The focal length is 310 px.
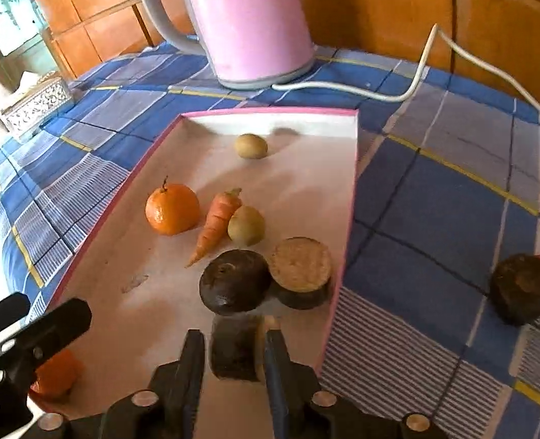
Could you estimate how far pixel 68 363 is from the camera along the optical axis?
152 mm

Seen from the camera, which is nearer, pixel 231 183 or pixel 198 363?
pixel 198 363

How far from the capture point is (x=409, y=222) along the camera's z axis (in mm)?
214

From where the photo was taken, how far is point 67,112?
1.853 ft

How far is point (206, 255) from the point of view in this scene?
21.5 cm

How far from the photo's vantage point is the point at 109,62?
76.0 centimetres

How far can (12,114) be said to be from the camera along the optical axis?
479 mm

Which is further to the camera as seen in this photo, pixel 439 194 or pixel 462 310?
pixel 439 194

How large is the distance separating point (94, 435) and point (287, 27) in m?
0.408

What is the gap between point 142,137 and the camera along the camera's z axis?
367 millimetres

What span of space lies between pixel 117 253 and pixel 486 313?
278 millimetres

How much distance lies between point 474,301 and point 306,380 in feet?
0.494

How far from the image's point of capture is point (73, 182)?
338mm

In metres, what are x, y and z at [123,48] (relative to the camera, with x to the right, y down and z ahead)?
(-0.441, -0.562, 0.809)

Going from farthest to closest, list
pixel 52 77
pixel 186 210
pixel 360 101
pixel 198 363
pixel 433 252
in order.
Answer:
1. pixel 52 77
2. pixel 360 101
3. pixel 186 210
4. pixel 433 252
5. pixel 198 363

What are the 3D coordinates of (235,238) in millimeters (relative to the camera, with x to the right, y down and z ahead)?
(-23, 13, 205)

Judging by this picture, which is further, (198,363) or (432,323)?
(432,323)

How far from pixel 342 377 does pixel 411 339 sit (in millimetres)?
48

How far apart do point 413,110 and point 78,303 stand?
0.346 metres

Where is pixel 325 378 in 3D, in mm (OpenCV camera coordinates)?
(32, 85, 152)

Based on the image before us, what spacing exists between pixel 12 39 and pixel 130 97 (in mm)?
4146

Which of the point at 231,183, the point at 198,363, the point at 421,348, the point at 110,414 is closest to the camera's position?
the point at 110,414

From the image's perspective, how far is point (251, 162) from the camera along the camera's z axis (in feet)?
0.908
